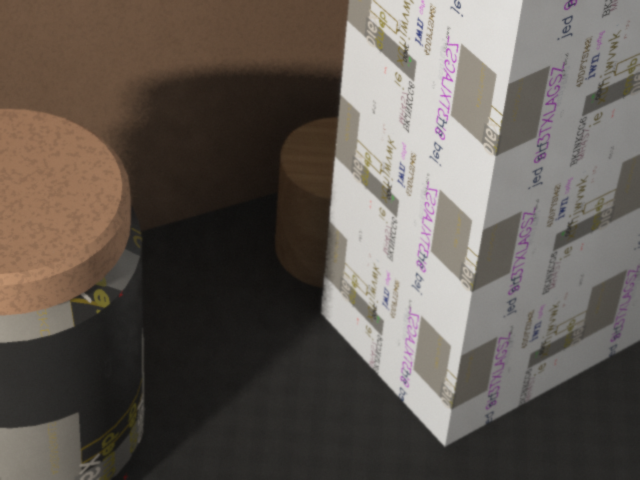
### What's the distance to pixel 574,41 from the camera position?
A: 222 mm
B: 937 mm
C: 456 mm
C

### How far apart are pixel 613,299 and pixel 574,41 in real space, point to point?
A: 126 mm
B: 269 mm
A

### what depth is pixel 328,102 at
A: 609 mm
B: 314 mm
A

### Pixel 39,212 and pixel 394,472: which one is nearer to the camera?
A: pixel 394,472
B: pixel 39,212
B

